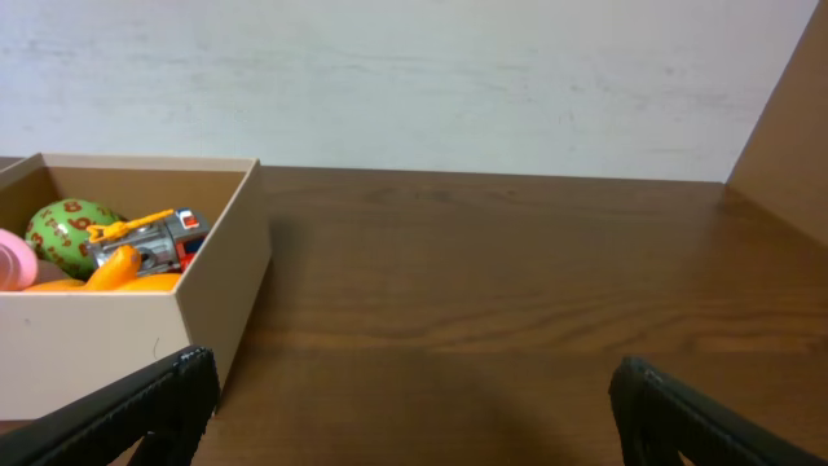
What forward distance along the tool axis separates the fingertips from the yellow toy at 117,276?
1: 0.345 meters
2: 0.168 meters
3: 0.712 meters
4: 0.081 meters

2: 0.168 meters

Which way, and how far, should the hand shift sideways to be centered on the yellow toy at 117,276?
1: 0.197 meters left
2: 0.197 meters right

1: 0.197 meters left

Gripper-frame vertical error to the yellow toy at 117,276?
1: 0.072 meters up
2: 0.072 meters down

2: 0.072 meters down

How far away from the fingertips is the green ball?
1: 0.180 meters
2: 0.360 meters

2: 0.360 meters

